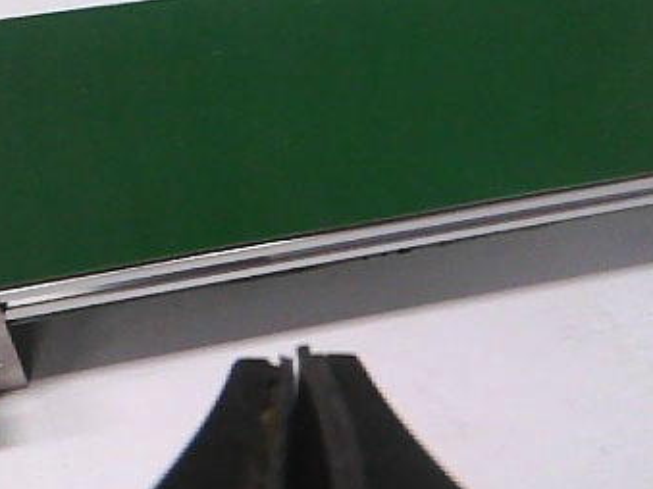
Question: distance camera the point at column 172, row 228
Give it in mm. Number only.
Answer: 370

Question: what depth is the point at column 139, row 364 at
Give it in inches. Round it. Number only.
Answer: 16

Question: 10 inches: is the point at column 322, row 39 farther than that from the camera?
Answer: Yes

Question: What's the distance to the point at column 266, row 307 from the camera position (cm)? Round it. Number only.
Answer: 43

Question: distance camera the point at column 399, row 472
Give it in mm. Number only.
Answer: 89

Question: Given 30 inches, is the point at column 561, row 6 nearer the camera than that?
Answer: Yes

